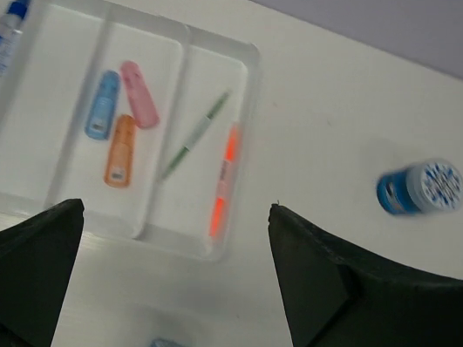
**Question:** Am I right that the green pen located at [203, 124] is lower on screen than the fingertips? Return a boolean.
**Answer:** False.

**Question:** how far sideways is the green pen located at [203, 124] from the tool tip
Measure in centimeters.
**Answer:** 2.4 centimeters to the right, roughly.

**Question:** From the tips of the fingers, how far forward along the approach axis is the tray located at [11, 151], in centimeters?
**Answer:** 17.1 centimeters along the approach axis.

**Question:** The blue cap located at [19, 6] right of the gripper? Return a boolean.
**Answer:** False

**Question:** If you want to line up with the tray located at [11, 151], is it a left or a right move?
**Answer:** Left, no doubt.

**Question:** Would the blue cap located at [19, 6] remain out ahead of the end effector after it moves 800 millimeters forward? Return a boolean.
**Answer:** False

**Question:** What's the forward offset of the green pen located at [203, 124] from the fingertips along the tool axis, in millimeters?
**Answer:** About 233 millimeters, forward only.

